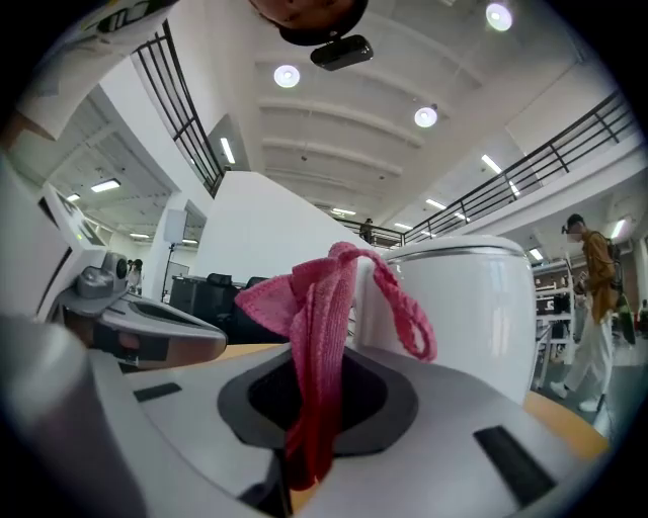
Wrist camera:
Question: How far does the camera sit from the pink cloth @ 319,345 (centimetres)? Leave out the unit.
Answer: 8.0

Question: How much distance lies between the spot at pixel 327,345 and the pink cloth @ 319,345, point to point (centimetres)? Leave out the unit.
Answer: 0.5

Question: how about the spot at pixel 327,345, is it farther than 5 centimeters from the camera
Answer: yes

